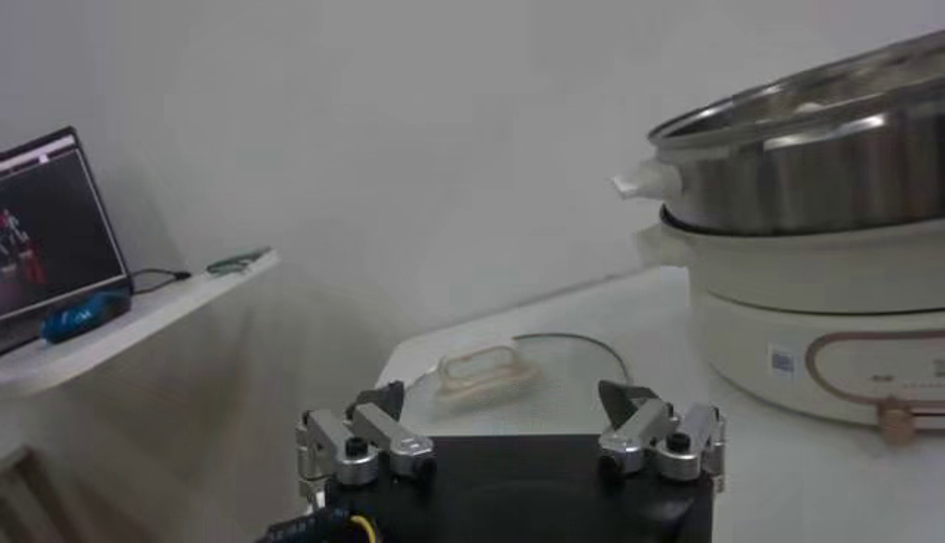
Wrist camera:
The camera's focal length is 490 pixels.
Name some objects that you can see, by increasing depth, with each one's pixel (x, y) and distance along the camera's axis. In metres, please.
- stainless steel steamer pot: [855, 143], 0.257 m
- white electric cooker: [803, 213], 0.287 m
- blue computer mouse: [61, 325], 0.469 m
- clear glass lid: [526, 384], 0.529 m
- green object: [236, 263], 0.596 m

